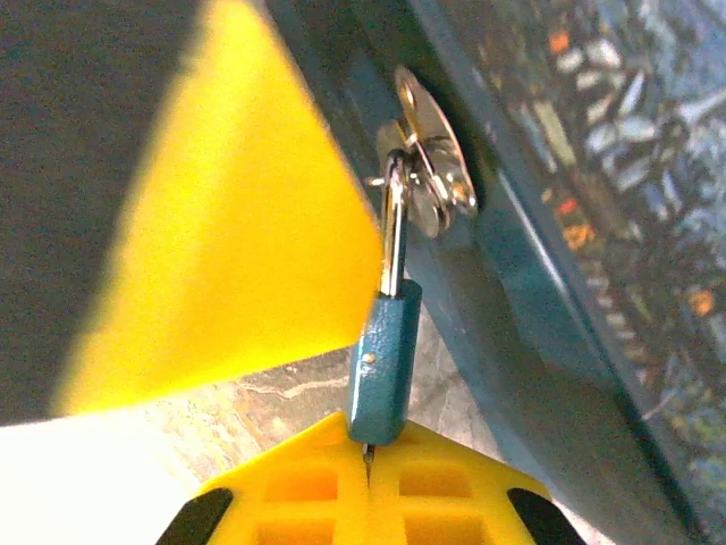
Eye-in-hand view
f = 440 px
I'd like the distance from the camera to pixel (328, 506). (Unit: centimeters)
About 6.1 cm.

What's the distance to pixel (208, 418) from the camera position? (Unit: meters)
About 0.113 m.

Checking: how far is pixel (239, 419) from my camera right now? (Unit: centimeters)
About 11.4 cm.

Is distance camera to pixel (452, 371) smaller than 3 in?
No.

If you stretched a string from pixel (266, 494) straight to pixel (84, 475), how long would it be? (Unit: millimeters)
About 72 mm.

